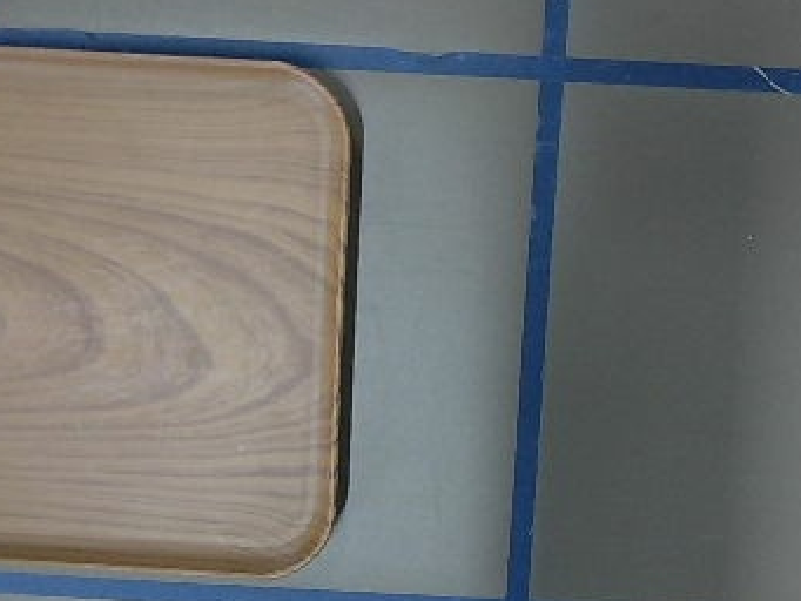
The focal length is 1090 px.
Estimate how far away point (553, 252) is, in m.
0.469
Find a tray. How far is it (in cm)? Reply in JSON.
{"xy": [29, 287], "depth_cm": 47.2}
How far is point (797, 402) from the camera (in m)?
0.477
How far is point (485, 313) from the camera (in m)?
0.473
